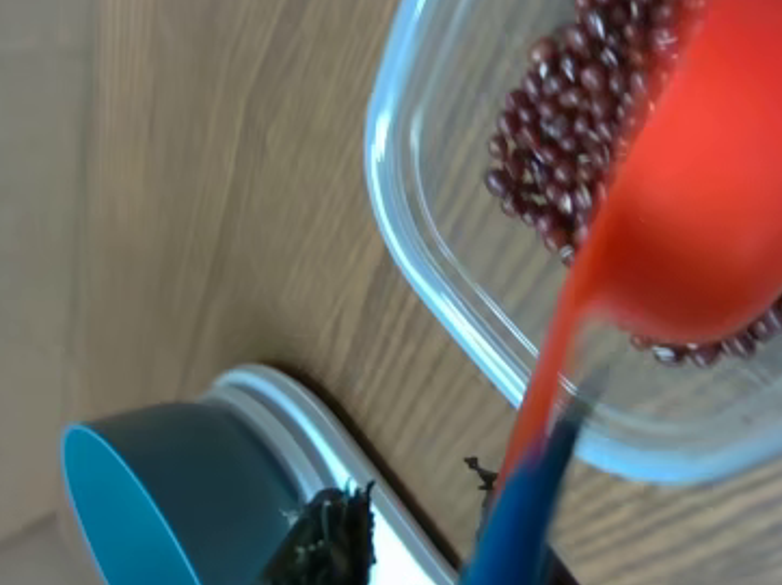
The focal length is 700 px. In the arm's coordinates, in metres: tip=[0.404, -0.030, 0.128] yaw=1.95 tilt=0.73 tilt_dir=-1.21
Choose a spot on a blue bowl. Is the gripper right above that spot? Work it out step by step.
Blue bowl: pixel (184, 493)
Going straight down, the gripper lands at: (777, 247)
Offset right in the image ≈ -0.182 m
Offset up in the image ≈ -0.134 m
Image right, in the arm's axes = (cos(yaw), sin(yaw)) = (cos(1.95), sin(1.95)) = (-0.370, 0.929)
Image up, in the arm's axes = (-sin(yaw), cos(yaw)) = (-0.929, -0.370)
Move = offset right × image right + offset up × image up = -0.182 × (-0.370, 0.929) + (-0.134) × (-0.929, -0.370) = (0.192, -0.119) m
Goal = tip + move = (0.404, -0.030) + (0.192, -0.119) = (0.596, -0.149) m
Distance to move = √(0.192² + (-0.119)²) = 0.226 m
Lined up (within 0.02 m)? 0.226 ≥ 0.02, so no
